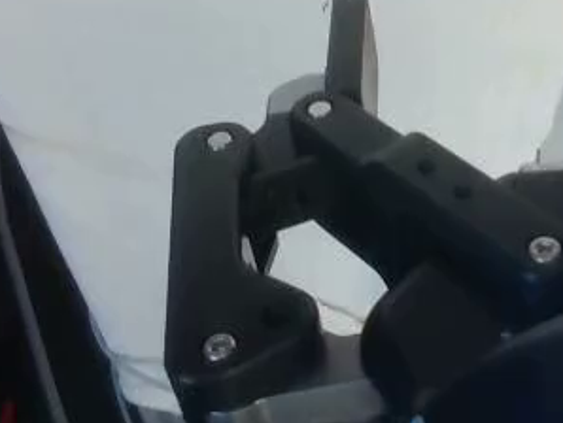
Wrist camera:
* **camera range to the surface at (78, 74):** 73 cm
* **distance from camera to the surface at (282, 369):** 15 cm
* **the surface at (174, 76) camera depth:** 72 cm
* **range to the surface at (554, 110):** 71 cm
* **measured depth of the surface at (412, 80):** 71 cm
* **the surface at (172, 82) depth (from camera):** 73 cm
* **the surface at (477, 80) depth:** 70 cm
